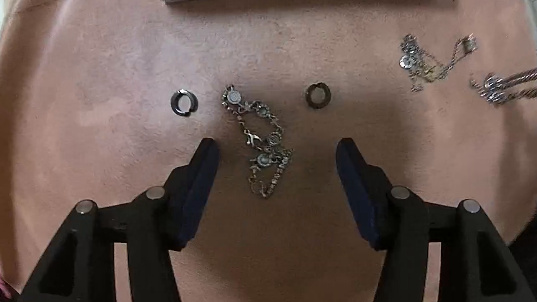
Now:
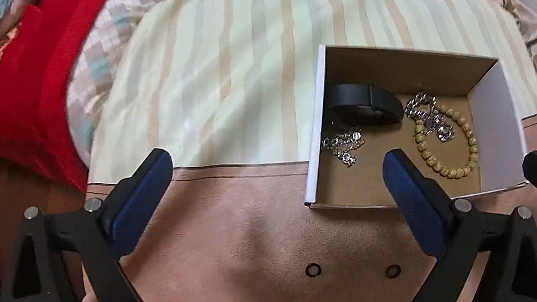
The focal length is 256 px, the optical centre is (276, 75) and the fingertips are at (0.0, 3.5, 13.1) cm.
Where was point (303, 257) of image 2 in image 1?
[166, 82]
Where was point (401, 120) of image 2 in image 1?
out of view
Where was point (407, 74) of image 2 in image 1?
out of view
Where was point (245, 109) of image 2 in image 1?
out of view
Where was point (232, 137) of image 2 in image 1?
out of view
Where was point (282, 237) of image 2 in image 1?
[133, 58]
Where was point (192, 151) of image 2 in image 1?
out of view
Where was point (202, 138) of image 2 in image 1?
out of view
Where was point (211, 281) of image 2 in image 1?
[71, 153]
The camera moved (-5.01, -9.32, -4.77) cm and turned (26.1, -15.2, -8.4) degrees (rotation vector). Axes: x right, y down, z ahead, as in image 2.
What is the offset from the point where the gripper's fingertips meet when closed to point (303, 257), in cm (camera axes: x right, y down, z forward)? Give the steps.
Same point in image 1: (166, 82)
Lens distortion: too large to triangulate
Depth by eye ≈ 17.1 cm
Right of the camera ≈ 2.2 cm
Down from the camera ≈ 14.8 cm
Offset = (right, down, depth) − fingertips = (2.2, 14.8, 17.1) − (0.0, 3.5, 13.1) = (2.2, 11.3, 4.0) cm
Between the fingers? no
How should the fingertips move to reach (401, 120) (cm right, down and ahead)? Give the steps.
Same point in image 1: out of view, so can't triangulate
Depth by eye ≈ 20.5 cm
Right of the camera ≈ 11.0 cm
Down from the camera ≈ 3.9 cm
Offset = (right, down, depth) − fingertips = (11.0, 3.9, 20.5) − (0.0, 3.5, 13.1) = (11.0, 0.4, 7.4) cm
Between the fingers? no
